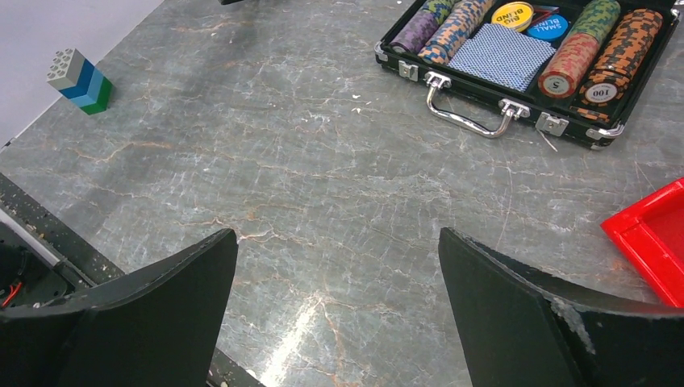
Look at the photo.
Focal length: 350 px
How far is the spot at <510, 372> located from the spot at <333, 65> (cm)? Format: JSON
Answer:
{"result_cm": 49.1}
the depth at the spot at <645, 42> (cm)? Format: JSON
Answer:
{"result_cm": 38.1}
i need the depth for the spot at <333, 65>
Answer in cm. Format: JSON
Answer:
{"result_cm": 51.5}
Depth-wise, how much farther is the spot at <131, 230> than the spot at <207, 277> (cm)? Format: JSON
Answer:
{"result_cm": 33.1}
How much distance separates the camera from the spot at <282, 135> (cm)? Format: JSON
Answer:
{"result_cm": 47.2}
